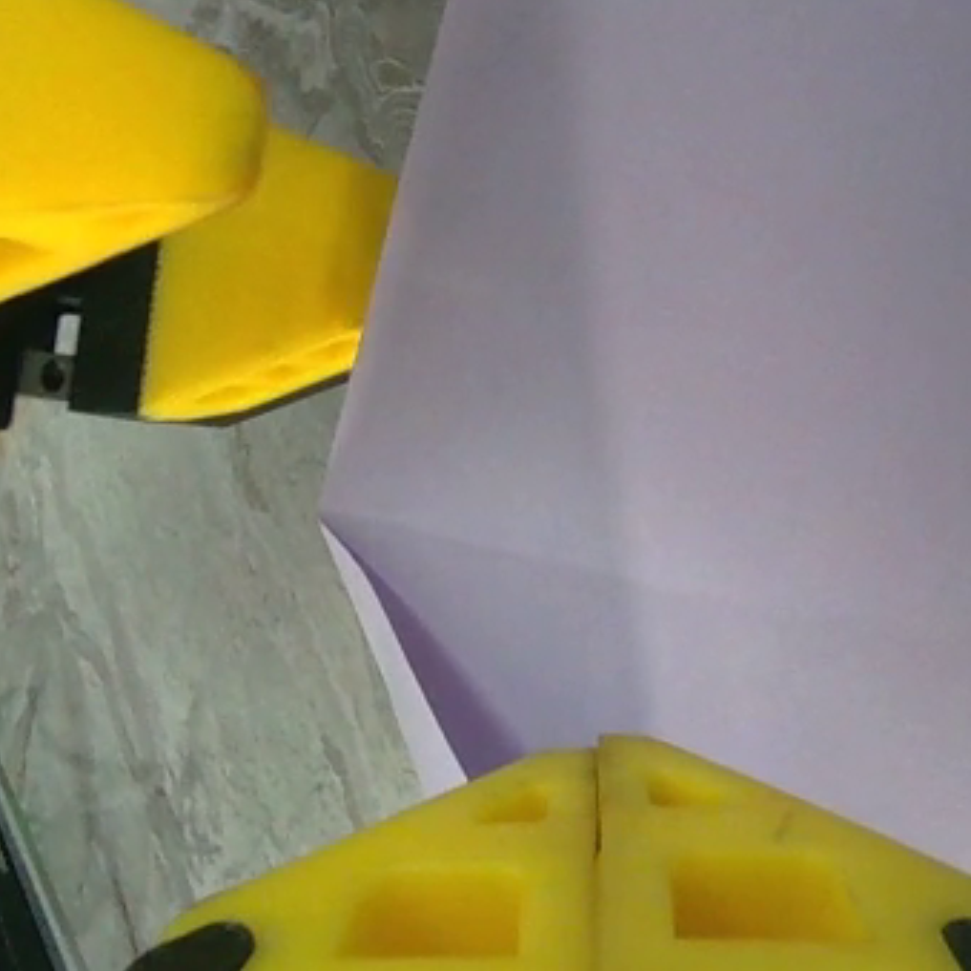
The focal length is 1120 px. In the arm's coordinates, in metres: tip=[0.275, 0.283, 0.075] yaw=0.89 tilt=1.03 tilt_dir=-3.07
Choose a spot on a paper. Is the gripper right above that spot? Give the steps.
Paper: at (731, 396)
Spot straight below the gripper: (954, 751)
Error right in the image ≈ -0.020 m
Error up in the image ≈ 0.044 m
Image right, in the arm's axes = (cos(yaw), sin(yaw)) = (cos(0.89), sin(0.89)) = (0.629, 0.777)
Image up, in the arm's axes = (-sin(yaw), cos(yaw)) = (-0.777, 0.629)
Move = error right × image right + error up × image up = -0.020 × (0.629, 0.777) + 0.044 × (-0.777, 0.629) = (-0.047, 0.012) m
New position = tip + move = (0.275, 0.283) + (-0.047, 0.012) = (0.228, 0.295) m
Length of the move = √((-0.047)² + 0.012²) = 0.049 m
Lined up (within 0.02 m)? 0.049 ≥ 0.02, so no
